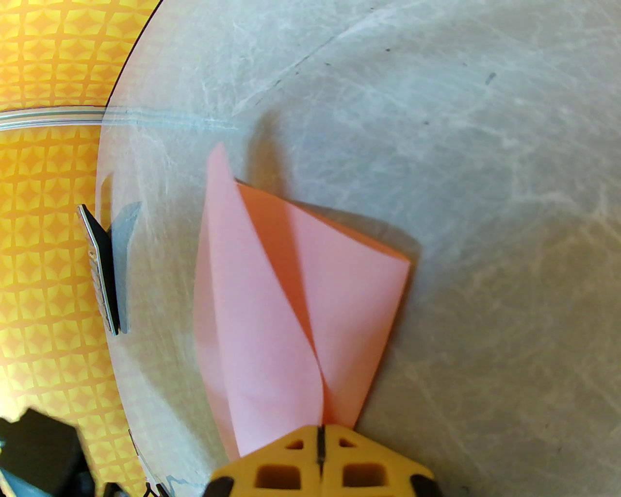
Q: As seen in the photo, which lies farther from the camera: the bench at (486, 145) or pixel (360, 182)?
A. pixel (360, 182) B. the bench at (486, 145)
A: A
Q: As seen in the photo, which lies farther from the camera: pixel (120, 96) or pixel (458, 158)?
A. pixel (458, 158) B. pixel (120, 96)
A: B
Q: distance camera pixel (300, 248)
A. 9.1 cm B. 6.2 cm C. 13.4 cm
A: A
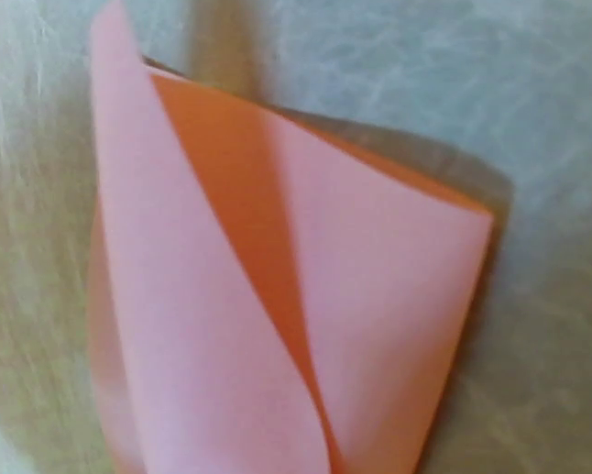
Q: As seen in the photo, which lies farther from the camera: the plane at (238, 292) or pixel (63, 37)?
A. pixel (63, 37) B. the plane at (238, 292)
A: A
Q: As seen in the photo, which lies farther from the camera: pixel (148, 261) or pixel (60, 255)?
A. pixel (148, 261) B. pixel (60, 255)
A: B
Q: distance camera pixel (30, 349)
A. 21.1 cm B. 42.9 cm C. 87.0 cm D. 10.4 cm
A: A
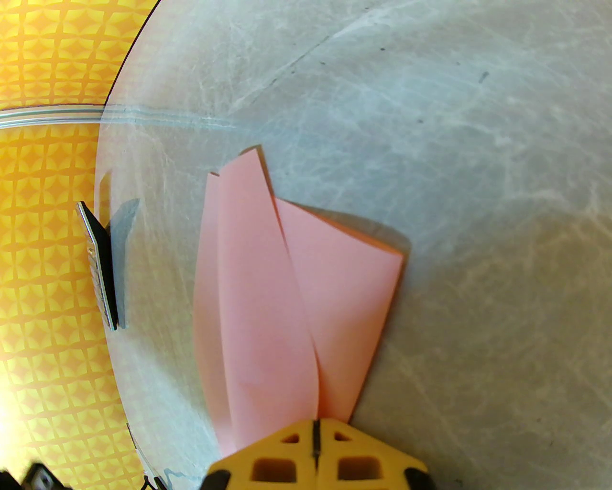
Q: As seen in the photo, which lies farther from the camera: pixel (253, 287) or pixel (303, 426)?
A. pixel (253, 287) B. pixel (303, 426)
A: A
Q: As seen in the photo, which lies farther from the camera: the paper plane at (286, 296) or pixel (86, 358)?
A. the paper plane at (286, 296) B. pixel (86, 358)
A: B
Q: distance camera pixel (337, 361)
A. 8.4 cm B. 15.3 cm
A: A
